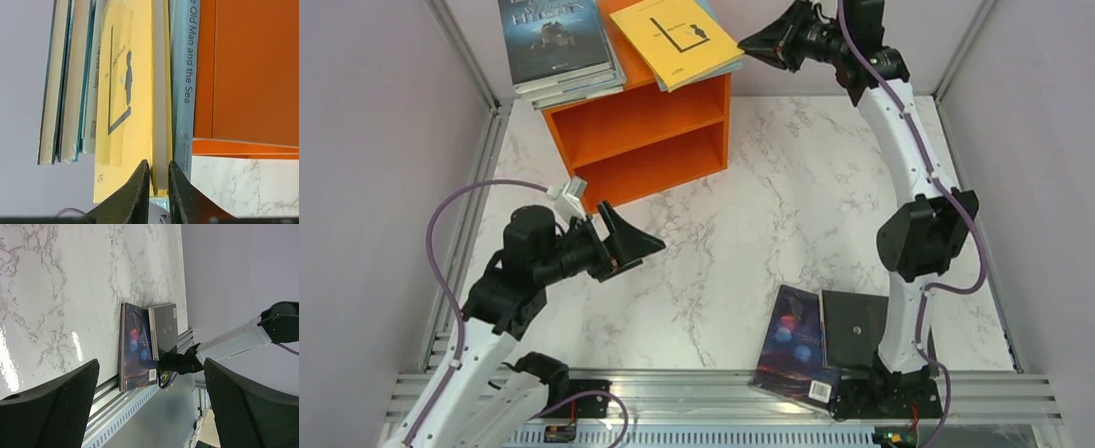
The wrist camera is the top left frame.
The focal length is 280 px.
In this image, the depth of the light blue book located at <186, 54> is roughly 6.6 inches.
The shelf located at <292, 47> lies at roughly 8.1 inches from the camera.
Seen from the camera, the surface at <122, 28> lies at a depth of 10.0 inches.
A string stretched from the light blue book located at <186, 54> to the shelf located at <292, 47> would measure 3.7 inches.
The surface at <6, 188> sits 30.2 inches from the camera.
